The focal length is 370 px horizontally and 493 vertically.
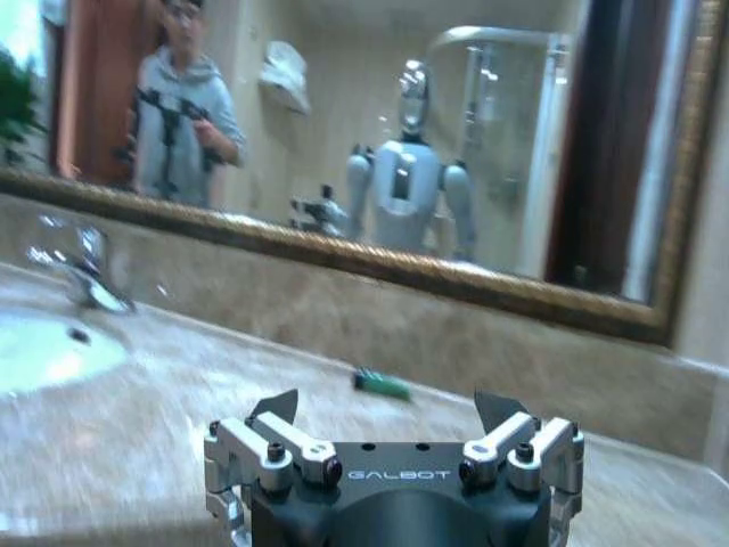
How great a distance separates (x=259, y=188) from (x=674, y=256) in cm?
111.5

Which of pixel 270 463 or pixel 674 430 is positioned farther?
pixel 674 430

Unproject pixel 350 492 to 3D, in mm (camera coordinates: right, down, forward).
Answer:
(-5, 50, 115)

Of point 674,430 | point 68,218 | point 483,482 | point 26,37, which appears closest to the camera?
point 483,482

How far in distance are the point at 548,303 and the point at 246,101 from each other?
3.884 feet

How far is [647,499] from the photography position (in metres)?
0.455

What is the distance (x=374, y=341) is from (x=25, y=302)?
0.672m

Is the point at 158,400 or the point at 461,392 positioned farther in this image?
the point at 461,392

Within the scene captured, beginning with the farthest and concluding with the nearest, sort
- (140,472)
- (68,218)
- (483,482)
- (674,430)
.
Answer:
(68,218)
(674,430)
(140,472)
(483,482)

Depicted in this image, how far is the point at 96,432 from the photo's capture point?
0.386m

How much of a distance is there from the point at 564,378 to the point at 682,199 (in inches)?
11.05

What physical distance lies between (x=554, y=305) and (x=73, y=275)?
883mm

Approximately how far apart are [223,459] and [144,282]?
78.5cm

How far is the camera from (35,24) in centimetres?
134.6

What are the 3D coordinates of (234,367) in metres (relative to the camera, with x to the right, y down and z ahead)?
(-0.216, 0.105, 0.600)

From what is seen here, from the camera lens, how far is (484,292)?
25.27 inches

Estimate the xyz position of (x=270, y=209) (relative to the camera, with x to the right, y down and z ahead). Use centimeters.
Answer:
(-33.1, -18.5, 126.6)

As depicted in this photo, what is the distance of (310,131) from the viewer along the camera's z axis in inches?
51.83

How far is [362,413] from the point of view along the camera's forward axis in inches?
21.29

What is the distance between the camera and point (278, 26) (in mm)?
1368

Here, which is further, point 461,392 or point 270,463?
point 461,392

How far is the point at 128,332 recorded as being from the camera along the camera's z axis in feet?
2.138

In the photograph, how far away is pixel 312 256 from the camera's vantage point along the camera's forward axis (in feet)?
2.348
